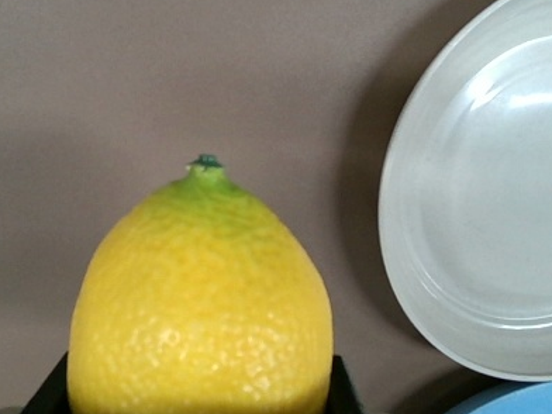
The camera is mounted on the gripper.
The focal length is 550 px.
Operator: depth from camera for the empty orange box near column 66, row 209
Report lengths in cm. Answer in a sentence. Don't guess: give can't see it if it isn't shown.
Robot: can't see it
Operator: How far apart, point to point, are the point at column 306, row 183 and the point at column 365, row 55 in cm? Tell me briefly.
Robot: Somewhere around 6.4 centimeters.
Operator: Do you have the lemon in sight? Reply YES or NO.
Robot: YES
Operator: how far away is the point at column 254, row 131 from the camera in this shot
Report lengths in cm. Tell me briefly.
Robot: About 24.6 centimeters.
